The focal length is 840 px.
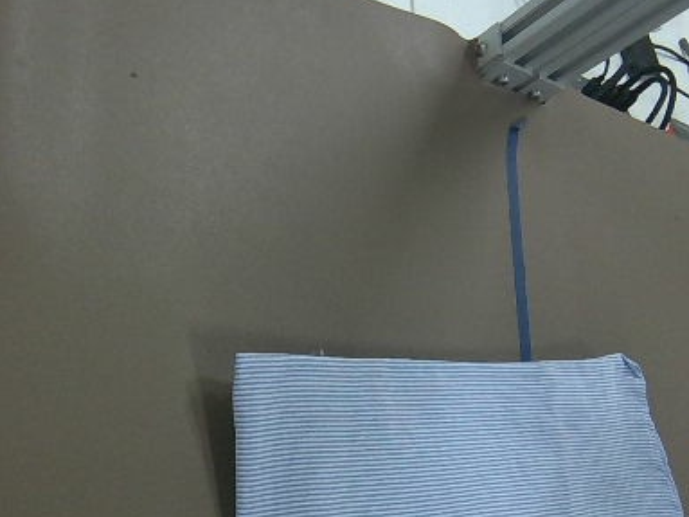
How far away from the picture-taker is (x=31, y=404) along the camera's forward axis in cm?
35.1

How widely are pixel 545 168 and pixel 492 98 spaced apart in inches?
2.51

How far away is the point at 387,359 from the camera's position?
1.562 ft

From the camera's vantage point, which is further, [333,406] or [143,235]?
[333,406]

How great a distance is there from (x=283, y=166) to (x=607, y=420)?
0.277 meters

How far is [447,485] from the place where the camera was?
47.0cm

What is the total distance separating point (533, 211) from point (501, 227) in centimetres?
3.9

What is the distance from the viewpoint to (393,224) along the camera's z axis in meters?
0.517

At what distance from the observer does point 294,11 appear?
1.729 ft

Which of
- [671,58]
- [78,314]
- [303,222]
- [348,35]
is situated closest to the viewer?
[78,314]

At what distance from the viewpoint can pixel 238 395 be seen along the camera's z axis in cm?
41.0

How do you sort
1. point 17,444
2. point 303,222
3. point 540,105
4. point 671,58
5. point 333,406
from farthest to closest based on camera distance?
point 671,58 > point 540,105 > point 303,222 > point 333,406 > point 17,444

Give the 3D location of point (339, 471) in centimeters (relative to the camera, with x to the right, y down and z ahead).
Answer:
(-0.3, 11.0, 43.0)

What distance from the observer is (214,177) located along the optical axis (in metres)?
0.451

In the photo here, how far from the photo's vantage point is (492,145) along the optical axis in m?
0.597

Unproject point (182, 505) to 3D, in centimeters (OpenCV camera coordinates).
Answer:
(-7.5, 11.4, 37.7)

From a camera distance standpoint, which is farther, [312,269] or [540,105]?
[540,105]

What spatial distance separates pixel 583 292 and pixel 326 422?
0.249 meters

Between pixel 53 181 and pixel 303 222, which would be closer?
pixel 53 181

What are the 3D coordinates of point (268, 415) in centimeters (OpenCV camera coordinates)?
(-3.8, 7.9, 41.8)

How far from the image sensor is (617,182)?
671 mm

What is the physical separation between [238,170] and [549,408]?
0.249m

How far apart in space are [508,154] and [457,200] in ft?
0.231
